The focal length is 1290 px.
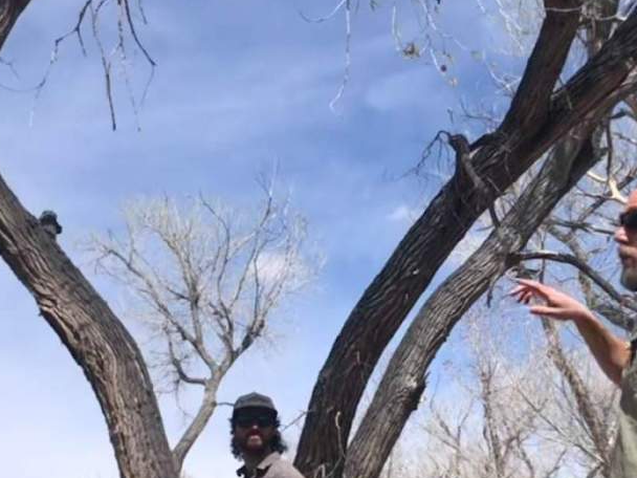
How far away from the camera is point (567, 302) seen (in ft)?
10.7

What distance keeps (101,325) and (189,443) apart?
16.7 metres

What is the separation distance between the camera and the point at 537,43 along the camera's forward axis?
7055 mm

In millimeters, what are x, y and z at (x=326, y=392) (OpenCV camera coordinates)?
(45, 872, 7290)

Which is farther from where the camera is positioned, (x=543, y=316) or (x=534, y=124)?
(x=534, y=124)

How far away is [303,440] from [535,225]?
76.2 inches

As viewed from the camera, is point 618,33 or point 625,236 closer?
point 625,236

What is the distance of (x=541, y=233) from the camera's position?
15.2m

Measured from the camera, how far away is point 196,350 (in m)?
26.2

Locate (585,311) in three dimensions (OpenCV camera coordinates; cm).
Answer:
(65, 18, 313)

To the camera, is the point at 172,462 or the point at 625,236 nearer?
the point at 625,236

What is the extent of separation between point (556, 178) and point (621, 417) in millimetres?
5712

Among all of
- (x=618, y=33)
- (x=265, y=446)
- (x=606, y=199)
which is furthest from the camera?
(x=606, y=199)

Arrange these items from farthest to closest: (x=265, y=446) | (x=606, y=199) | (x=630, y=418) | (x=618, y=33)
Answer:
(x=606, y=199)
(x=618, y=33)
(x=265, y=446)
(x=630, y=418)

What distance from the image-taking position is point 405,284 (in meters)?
7.32

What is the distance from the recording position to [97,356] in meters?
7.41

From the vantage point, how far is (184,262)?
2718 centimetres

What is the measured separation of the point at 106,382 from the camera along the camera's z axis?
741 cm

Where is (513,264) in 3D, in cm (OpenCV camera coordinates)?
(119, 16, 788)

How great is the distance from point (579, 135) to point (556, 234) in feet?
26.5

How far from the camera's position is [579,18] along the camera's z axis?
23.1 feet

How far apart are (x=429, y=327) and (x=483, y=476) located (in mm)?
25815

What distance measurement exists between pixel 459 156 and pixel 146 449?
2.45 meters
